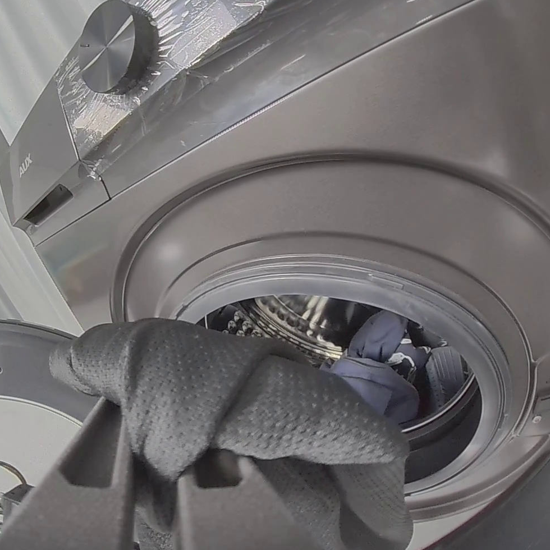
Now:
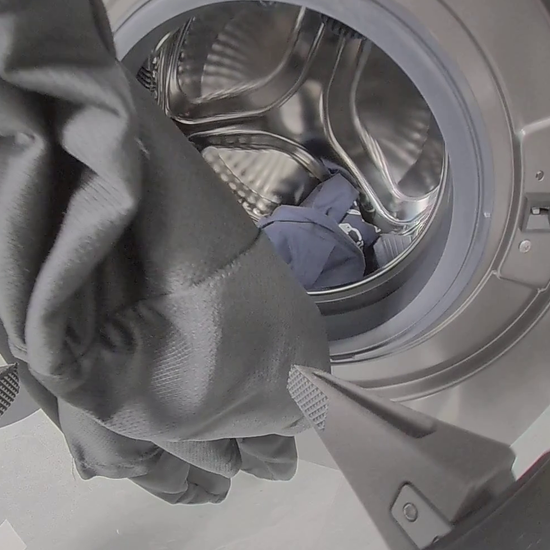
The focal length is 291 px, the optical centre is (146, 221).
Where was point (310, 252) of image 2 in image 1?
[372, 402]
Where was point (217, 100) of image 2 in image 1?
hidden
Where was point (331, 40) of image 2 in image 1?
hidden
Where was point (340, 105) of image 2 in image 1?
hidden
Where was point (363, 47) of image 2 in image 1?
hidden
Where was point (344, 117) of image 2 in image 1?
hidden
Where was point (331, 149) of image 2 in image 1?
hidden
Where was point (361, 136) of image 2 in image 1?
hidden
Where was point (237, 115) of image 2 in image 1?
hidden
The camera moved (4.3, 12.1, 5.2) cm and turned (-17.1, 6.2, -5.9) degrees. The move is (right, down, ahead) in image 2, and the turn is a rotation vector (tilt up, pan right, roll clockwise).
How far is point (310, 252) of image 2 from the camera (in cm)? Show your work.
In image 1: (372, 402)
Lens distortion: too large to triangulate
Depth by eye ~ 29.5 cm
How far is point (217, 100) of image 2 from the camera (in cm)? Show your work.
In image 1: hidden, so can't triangulate
Depth by eye ~ 46.2 cm
